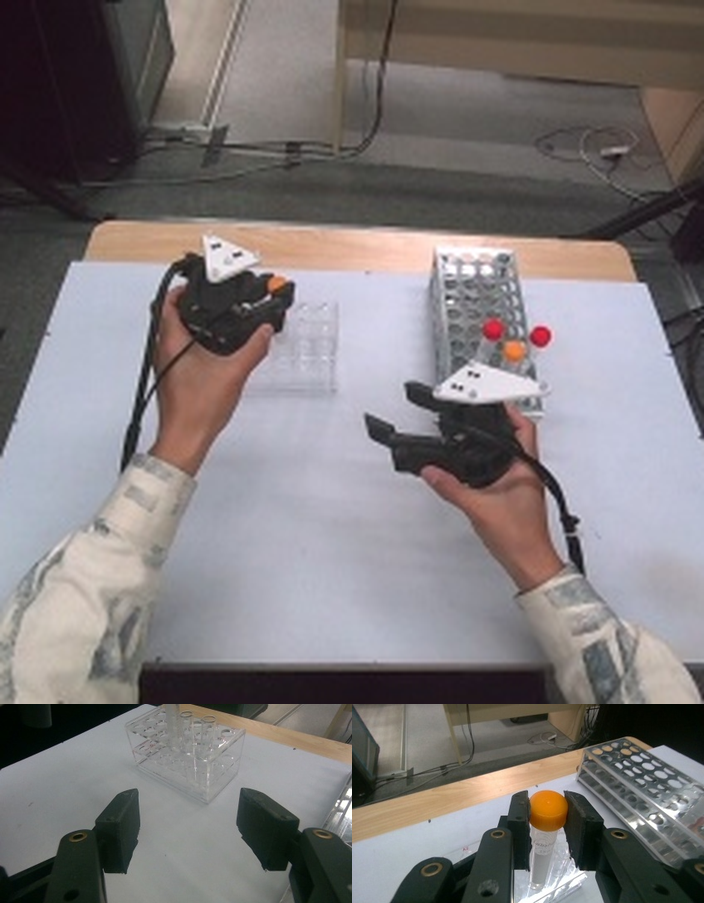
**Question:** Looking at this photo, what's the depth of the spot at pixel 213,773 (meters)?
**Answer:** 0.234 meters

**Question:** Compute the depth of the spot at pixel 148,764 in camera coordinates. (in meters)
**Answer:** 0.317 meters

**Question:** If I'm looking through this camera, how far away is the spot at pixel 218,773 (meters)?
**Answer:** 0.238 meters

